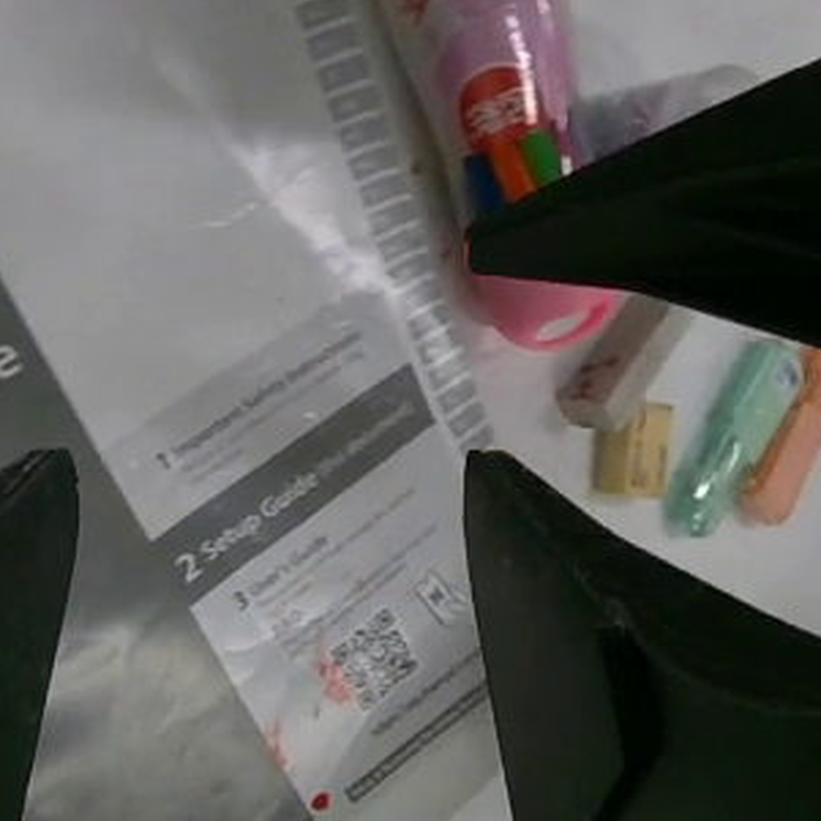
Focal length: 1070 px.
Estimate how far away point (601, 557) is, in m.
0.100
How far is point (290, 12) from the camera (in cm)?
23.8
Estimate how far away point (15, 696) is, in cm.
11.9
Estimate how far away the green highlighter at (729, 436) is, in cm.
38.9
